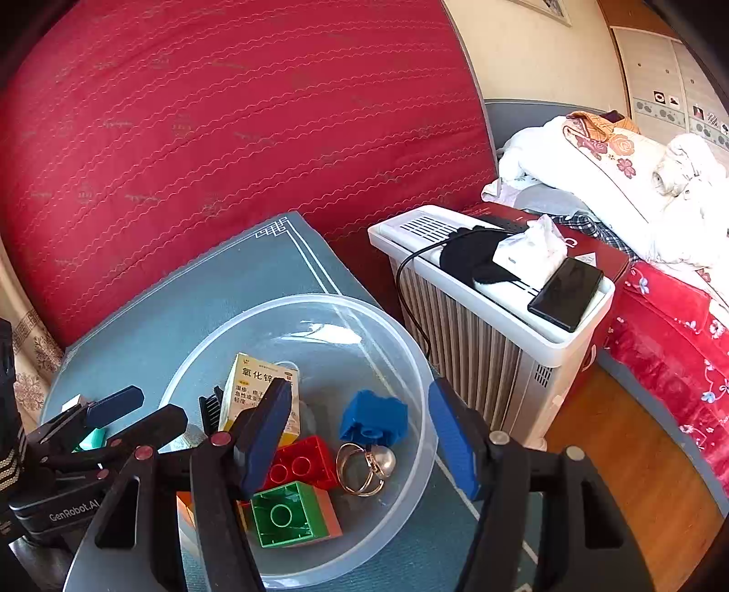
Operator: So how far away from us is point x=514, y=345 in this picture?
(A) 30.1 in
(B) 15.6 in
(C) 58.3 in
Robot: (B)
Operator: Would you say point x=347, y=528 lies more than 8 in from where the camera is?
(A) Yes
(B) No
Robot: (B)
Operator: Depth comparison between point x=186, y=465 and point x=468, y=165: which is farther?
(A) point x=468, y=165
(B) point x=186, y=465
Robot: (A)
Operator: I want to know how far point x=222, y=488 is from the camera.
(A) 2.1 in
(B) 1.1 in
(C) 4.2 in
(D) 8.2 in
Robot: (A)
Operator: From where this photo was taken, how far away is point x=188, y=157?
(A) 19.5 in
(B) 28.6 in
(C) 13.4 in
Robot: (A)
Operator: How far is point x=514, y=345 from point x=188, y=516?
(A) 79.0 in
(B) 18.0 in
(C) 165.4 in
(D) 37.7 in
Robot: (B)
Operator: Between point x=188, y=157 and point x=222, y=488, what's the distance?
(A) 59.2 in
(B) 27.7 in
(C) 13.0 in
(D) 126.6 in
Robot: (B)
